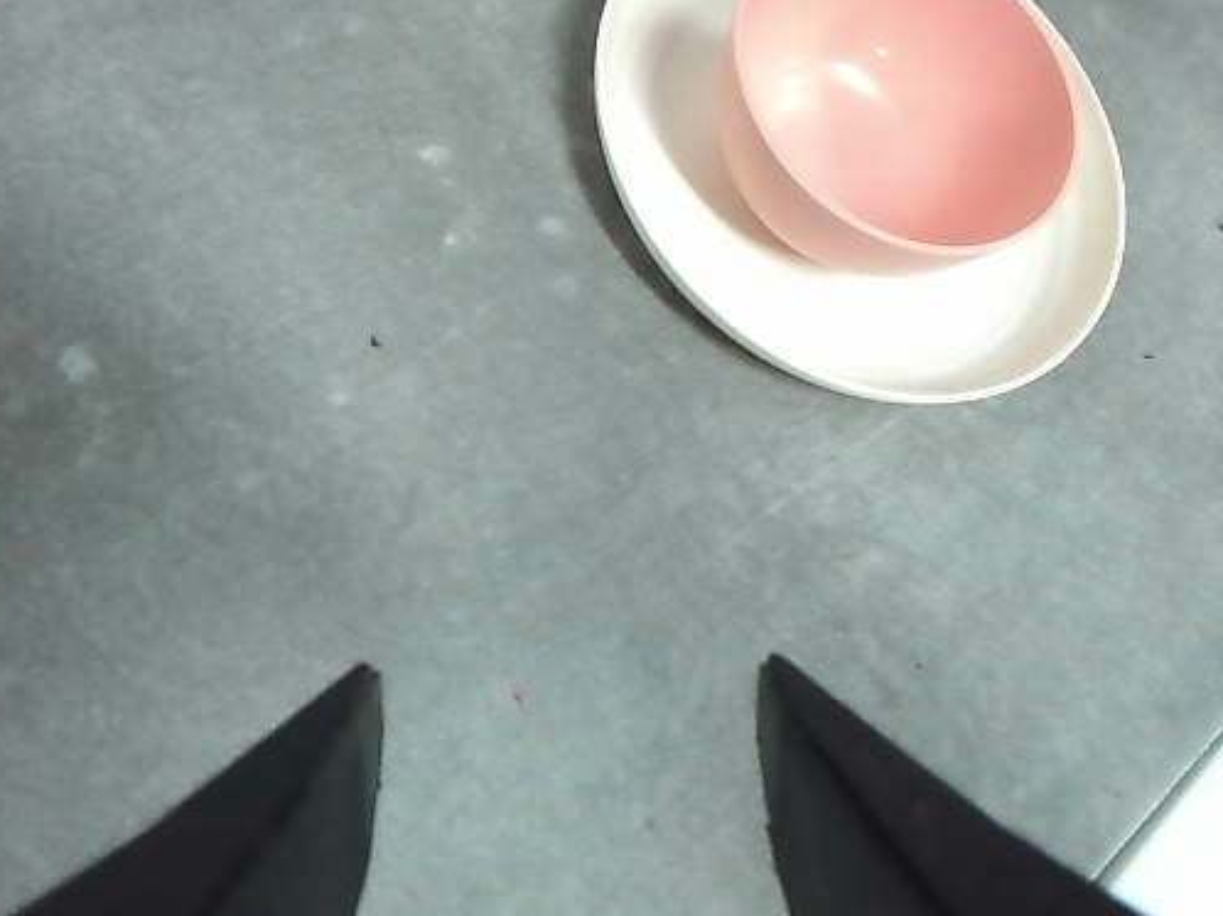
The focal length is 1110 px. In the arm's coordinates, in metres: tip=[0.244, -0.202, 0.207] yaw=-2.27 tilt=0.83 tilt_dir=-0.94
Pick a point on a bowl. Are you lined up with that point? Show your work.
Bowl: at (900, 82)
Spot straight below the gripper: (398, 839)
Offset right in the image: about 0.162 m
Offset up in the image: about 0.261 m
Image right, in the arm's axes = (cos(yaw), sin(yaw)) = (cos(-2.27), sin(-2.27)) = (-0.644, -0.765)
Image up, in the arm's axes = (-sin(yaw), cos(yaw)) = (0.765, -0.644)
Move = offset right * image right + offset up * image up = 0.162 * (-0.644, -0.765) + 0.261 * (0.765, -0.644) = (0.095, -0.292) m
Target = tip + move = (0.244, -0.202) + (0.095, -0.292) = (0.339, -0.494) m
Distance to move = sqrt(0.095^2 + (-0.292)^2) = 0.307 m
Lined up (within 0.02 m)? 0.307 >= 0.02, so no
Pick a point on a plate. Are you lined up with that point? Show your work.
Plate: at (949, 327)
Spot straight below the gripper: (398, 839)
Offset right in the image: about 0.183 m
Offset up in the image: about 0.174 m
Image right, in the arm's axes = (cos(yaw), sin(yaw)) = (cos(-2.27), sin(-2.27)) = (-0.644, -0.765)
Image up, in the arm's axes = (-sin(yaw), cos(yaw)) = (0.765, -0.644)
Move = offset right * image right + offset up * image up = 0.183 * (-0.644, -0.765) + 0.174 * (0.765, -0.644) = (0.015, -0.252) m
Target = tip + move = (0.244, -0.202) + (0.015, -0.252) = (0.259, -0.454) m
Distance to move = sqrt(0.015^2 + (-0.252)^2) = 0.252 m
Lined up (within 0.02 m)? 0.252 >= 0.02, so no
